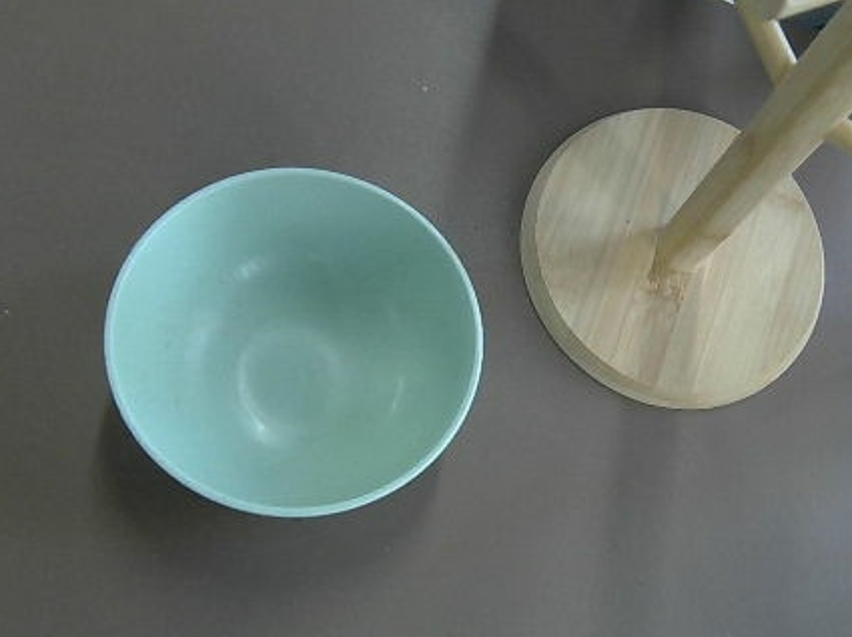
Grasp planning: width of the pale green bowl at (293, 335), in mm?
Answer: about 133 mm
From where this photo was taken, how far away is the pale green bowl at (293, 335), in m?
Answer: about 0.385 m
